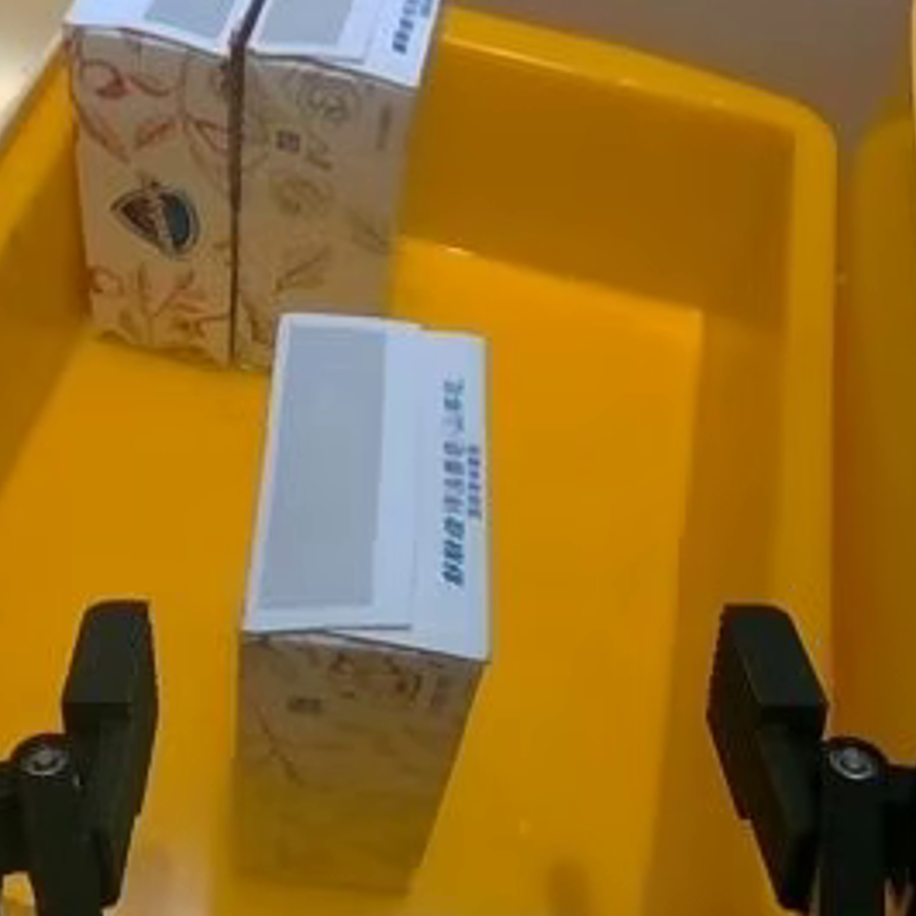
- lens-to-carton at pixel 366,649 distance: 18.9cm
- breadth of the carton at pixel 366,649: 3.4cm
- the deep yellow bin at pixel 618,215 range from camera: 35.7cm
